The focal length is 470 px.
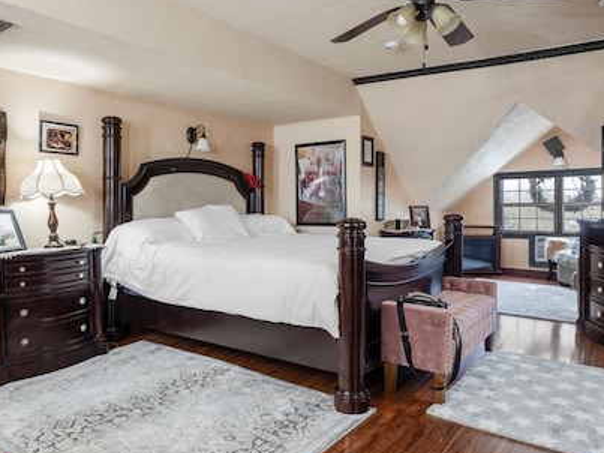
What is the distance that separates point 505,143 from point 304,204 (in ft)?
8.78

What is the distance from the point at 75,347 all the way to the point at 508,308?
14.3ft

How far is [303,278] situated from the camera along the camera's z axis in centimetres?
286

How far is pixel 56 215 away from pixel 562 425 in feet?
12.3

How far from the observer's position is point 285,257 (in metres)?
3.11

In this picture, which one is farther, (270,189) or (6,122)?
(270,189)

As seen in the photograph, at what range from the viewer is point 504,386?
3116 millimetres

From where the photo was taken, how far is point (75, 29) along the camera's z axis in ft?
8.53

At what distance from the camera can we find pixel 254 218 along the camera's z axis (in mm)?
5079

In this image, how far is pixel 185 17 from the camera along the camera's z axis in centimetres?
322

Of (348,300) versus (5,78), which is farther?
(5,78)

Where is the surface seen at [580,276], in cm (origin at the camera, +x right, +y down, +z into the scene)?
(255, 45, 447)

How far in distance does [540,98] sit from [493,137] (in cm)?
87

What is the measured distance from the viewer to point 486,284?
151 inches

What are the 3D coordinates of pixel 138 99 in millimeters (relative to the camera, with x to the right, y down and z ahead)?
(-1607, -1245, 4423)

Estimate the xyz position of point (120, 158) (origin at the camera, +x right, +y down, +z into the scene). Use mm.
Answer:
(-1657, -624, 4121)

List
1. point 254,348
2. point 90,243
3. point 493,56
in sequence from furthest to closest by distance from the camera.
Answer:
point 493,56 → point 90,243 → point 254,348

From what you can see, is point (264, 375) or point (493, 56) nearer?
point (264, 375)

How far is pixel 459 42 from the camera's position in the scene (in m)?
2.86

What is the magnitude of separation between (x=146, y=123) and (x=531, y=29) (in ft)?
11.7

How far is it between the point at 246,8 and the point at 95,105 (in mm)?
1727

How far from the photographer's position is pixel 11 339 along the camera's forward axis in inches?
118

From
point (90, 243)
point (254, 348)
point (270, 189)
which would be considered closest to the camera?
point (254, 348)
